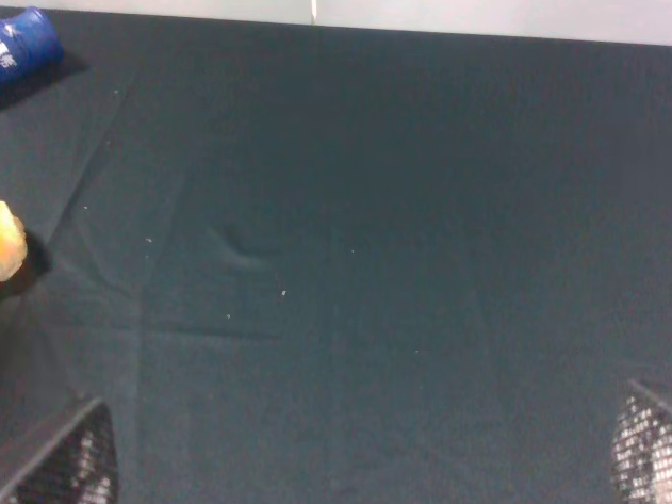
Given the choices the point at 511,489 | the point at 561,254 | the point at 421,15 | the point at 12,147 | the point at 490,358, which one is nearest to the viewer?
the point at 511,489

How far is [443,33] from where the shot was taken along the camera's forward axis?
0.658m

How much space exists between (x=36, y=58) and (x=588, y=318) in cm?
50.6

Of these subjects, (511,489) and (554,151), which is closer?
(511,489)

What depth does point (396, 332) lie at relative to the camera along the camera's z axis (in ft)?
1.413

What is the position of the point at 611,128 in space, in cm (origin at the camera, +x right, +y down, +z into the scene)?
(24.0, -10.8, 56.9)

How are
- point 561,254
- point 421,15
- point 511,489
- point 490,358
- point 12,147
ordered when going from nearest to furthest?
point 511,489
point 490,358
point 561,254
point 12,147
point 421,15

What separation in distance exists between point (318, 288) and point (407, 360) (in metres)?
0.081

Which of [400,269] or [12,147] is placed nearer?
[400,269]

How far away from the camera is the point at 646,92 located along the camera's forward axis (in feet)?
1.981

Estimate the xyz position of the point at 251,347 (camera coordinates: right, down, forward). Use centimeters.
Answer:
(-5.5, 6.2, 42.1)

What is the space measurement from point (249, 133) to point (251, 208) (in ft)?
0.289

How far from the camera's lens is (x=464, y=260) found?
18.56 inches

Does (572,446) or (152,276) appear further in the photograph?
(152,276)

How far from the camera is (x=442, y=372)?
1.356 ft

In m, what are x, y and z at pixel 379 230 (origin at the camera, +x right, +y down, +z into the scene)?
(0.033, -0.016, 0.488)

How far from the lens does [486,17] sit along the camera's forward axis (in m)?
0.652

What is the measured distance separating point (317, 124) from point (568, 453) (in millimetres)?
331

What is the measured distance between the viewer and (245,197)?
50.7 centimetres

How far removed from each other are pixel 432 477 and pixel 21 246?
307mm

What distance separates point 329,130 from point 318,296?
176 mm

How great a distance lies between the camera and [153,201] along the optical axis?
1.643 feet

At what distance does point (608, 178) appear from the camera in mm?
529
